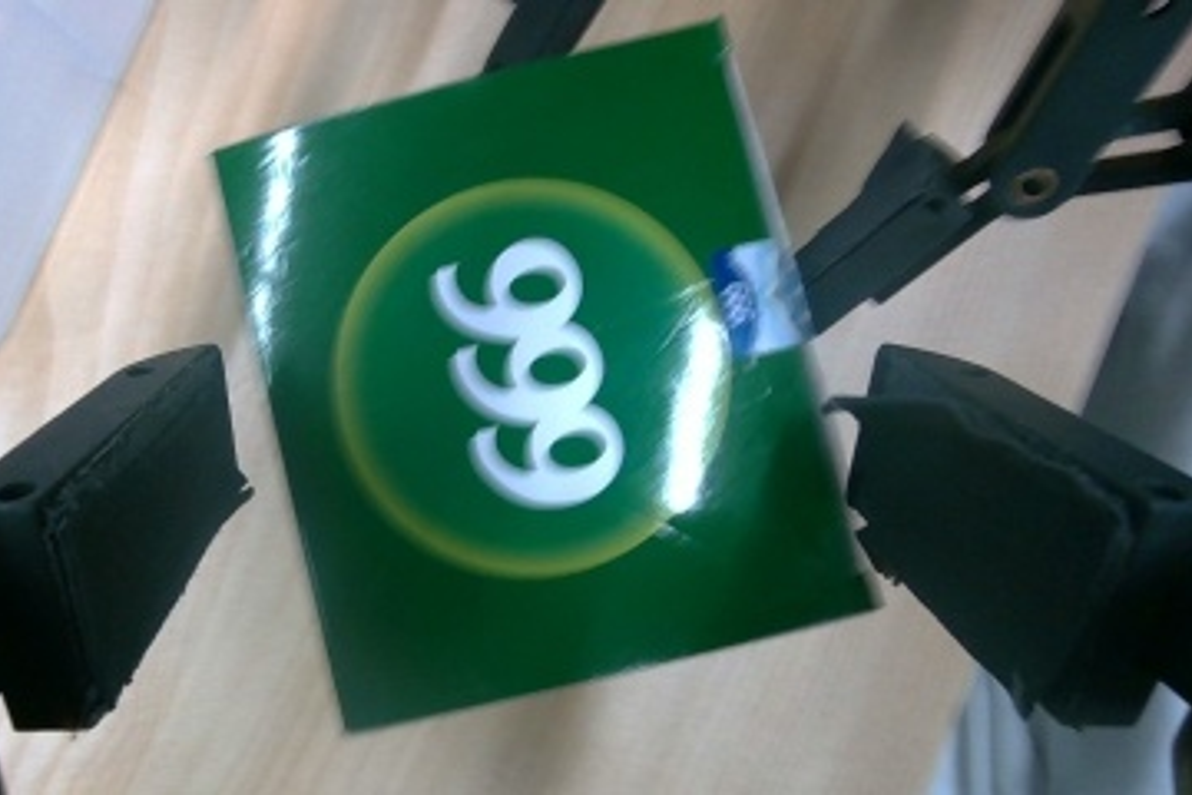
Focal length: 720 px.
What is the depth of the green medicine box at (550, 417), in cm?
9.9
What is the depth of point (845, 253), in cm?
11.8
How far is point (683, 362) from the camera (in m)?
0.098
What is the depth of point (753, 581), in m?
0.098
